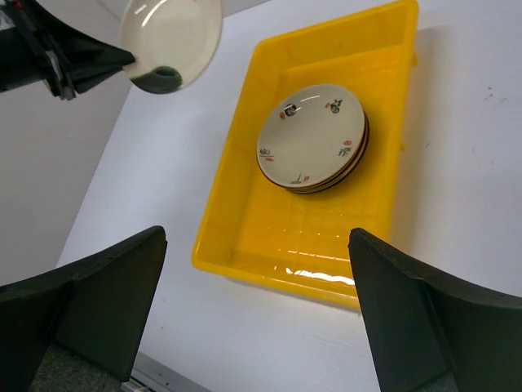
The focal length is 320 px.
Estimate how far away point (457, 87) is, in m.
0.379
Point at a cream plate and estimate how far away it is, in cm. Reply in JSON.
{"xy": [312, 134], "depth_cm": 43.5}
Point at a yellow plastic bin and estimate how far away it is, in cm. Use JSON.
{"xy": [269, 236], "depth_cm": 44.3}
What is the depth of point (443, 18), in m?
0.425
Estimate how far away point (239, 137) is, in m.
0.480
